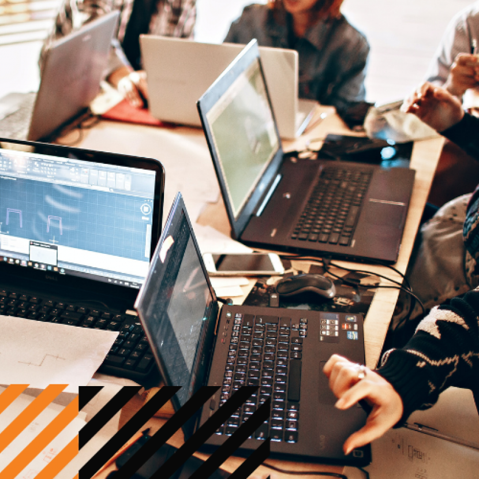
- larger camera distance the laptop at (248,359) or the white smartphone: the white smartphone
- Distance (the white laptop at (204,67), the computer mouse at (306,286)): 0.72 m
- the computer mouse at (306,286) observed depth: 1.24 m
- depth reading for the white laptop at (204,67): 1.76 m
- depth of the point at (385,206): 1.50 m
